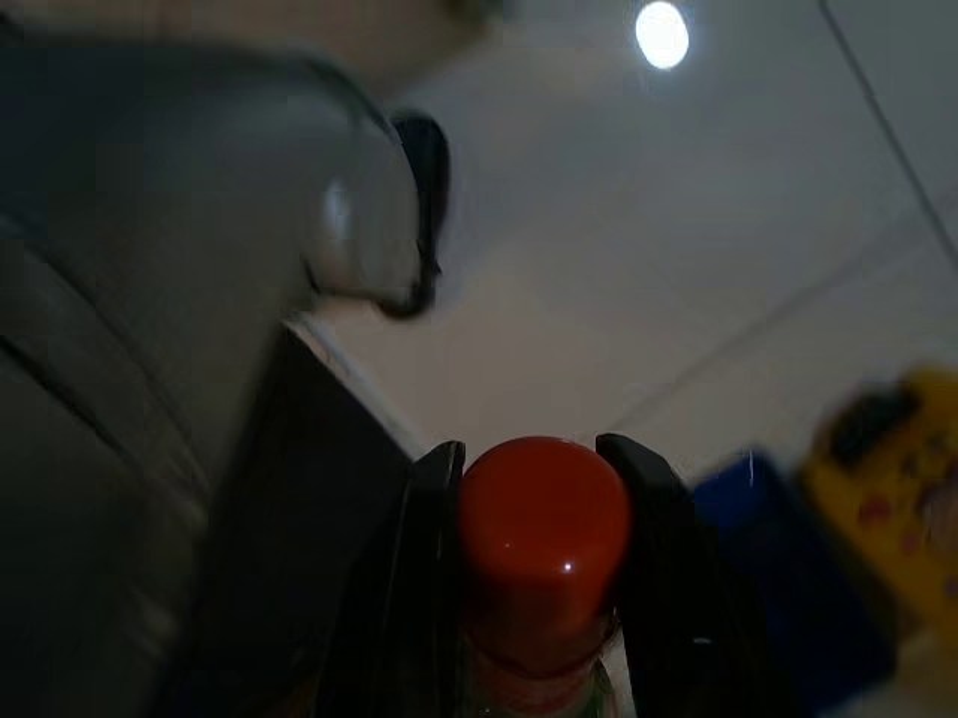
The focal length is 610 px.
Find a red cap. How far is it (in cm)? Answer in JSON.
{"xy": [544, 504], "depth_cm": 8.1}
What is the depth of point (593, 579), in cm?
7.7
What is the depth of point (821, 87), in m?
0.566
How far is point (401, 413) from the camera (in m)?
0.669
